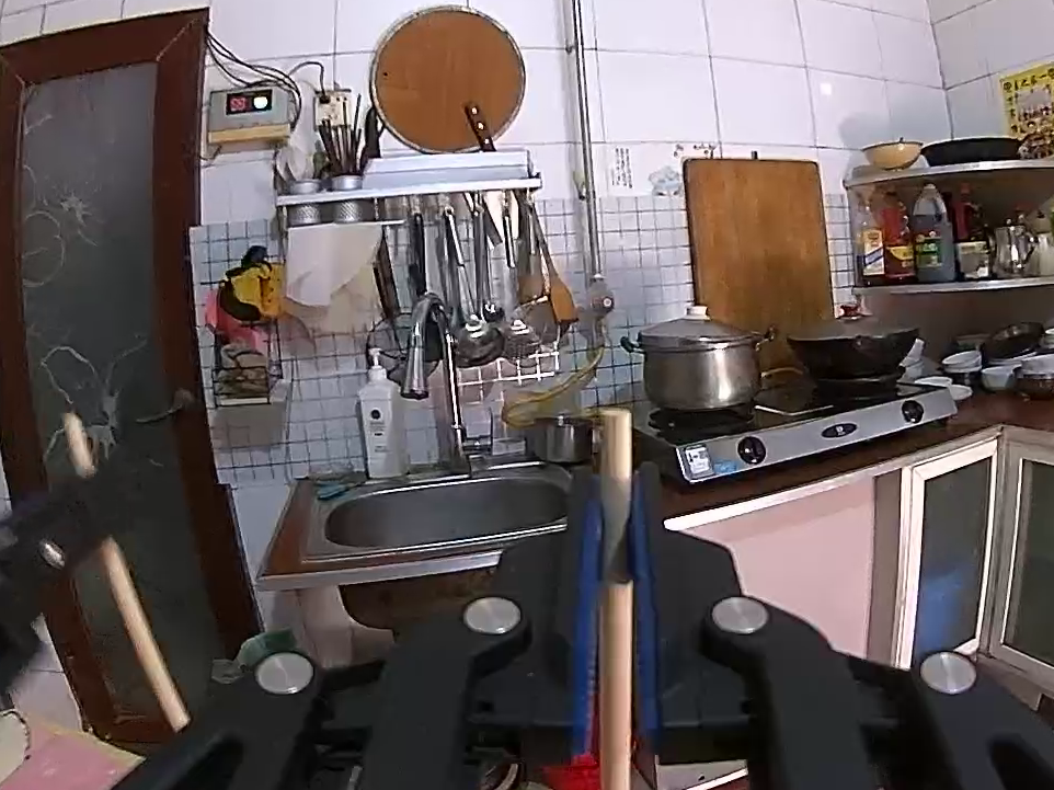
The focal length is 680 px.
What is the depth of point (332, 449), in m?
1.44
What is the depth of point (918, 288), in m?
1.76
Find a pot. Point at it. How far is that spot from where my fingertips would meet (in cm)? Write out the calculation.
Where the fingertips would meet: at (616, 494), depth ≈ 12.9 cm
Pot: at (701, 363), depth ≈ 131.1 cm
Forward = object depth - fingertip depth = 131.1 - 12.9 = 118.2 cm
Right of the fingertips ≈ 17.7 cm
Down from the fingertips ≈ 7.1 cm
Straight-line distance = √(forward² + right² + down²) = √(118.2² + 17.7² + 7.1²) = 119.7 cm
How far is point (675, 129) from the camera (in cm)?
173.4
